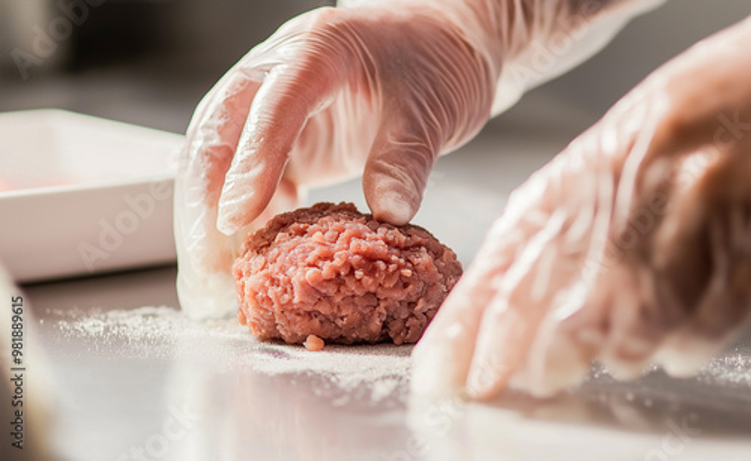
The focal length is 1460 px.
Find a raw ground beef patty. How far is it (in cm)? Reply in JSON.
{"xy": [340, 278], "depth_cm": 56.7}
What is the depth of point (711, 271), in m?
0.478
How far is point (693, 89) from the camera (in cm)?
47.5
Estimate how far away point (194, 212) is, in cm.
63.2
